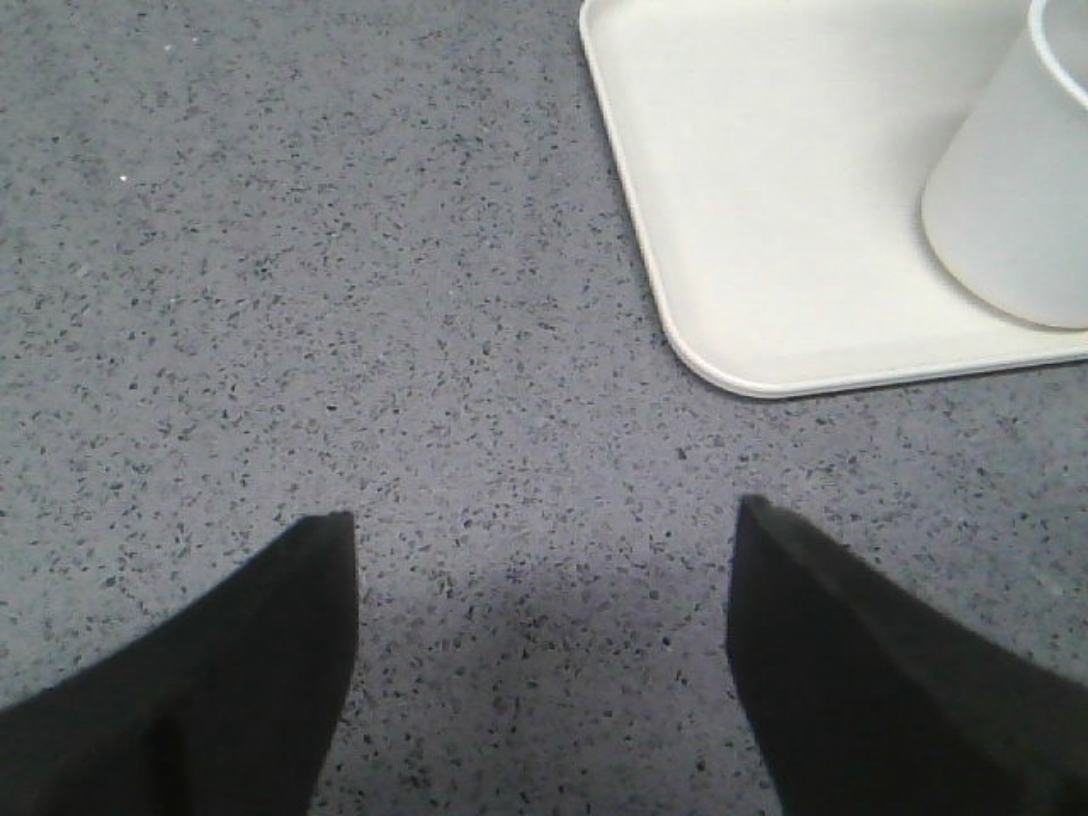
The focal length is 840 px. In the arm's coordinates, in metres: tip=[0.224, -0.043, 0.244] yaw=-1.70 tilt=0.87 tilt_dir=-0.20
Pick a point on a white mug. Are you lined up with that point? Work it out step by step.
White mug: pixel (1007, 191)
Going straight down, the gripper lands at: (488, 724)
Gap right in the picture ≈ 0.153 m
Gap up in the picture ≈ 0.156 m
Picture right, in the arm's axes = (cos(yaw), sin(yaw)) = (cos(-1.70), sin(-1.70)) = (-0.129, -0.992)
Picture up, in the arm's axes = (-sin(yaw), cos(yaw)) = (0.992, -0.129)
Move = gap right × picture right + gap up × picture up = 0.153 × (-0.129, -0.992) + 0.156 × (0.992, -0.129) = (0.135, -0.172) m
Target = tip + move = (0.224, -0.043) + (0.135, -0.172) = (0.359, -0.215) m
Length of the move = √(0.135² + (-0.172)²) = 0.219 m
Lined up (within 0.02 m)? 0.219 ≥ 0.02, so no
